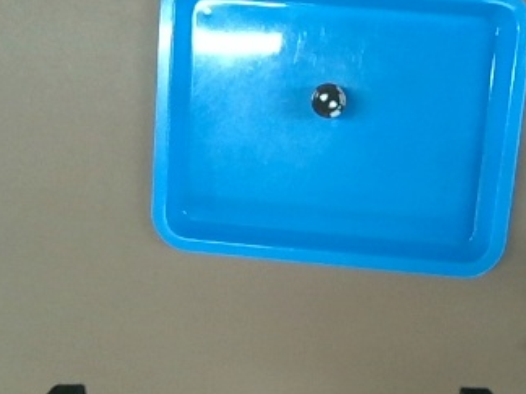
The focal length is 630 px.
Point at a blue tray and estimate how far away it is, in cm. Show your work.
Location: (392, 185)
Opposite edges: (157, 107), (518, 134)
Span in pixels = √((518 − 157)² + (134 − 107)²) = 362 px
Actual span ≈ 33.2 cm
Depth = focal length × actual span / span in pixels = 630 × 33.2 / 362 = 57.8 cm
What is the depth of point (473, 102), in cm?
59.2
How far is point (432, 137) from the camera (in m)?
0.599
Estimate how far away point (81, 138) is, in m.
0.616
